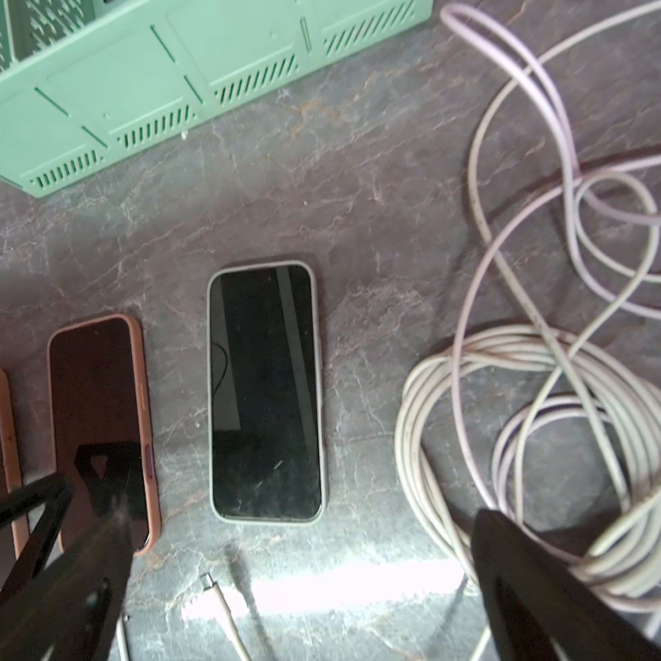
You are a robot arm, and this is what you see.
The arm's lateral step to align the jaws with the phone seen at (264,352) is 2.2 cm left.
The forward offset of the phone seen at (264,352) from the gripper's fingertips along the approach axis is 14.5 cm.
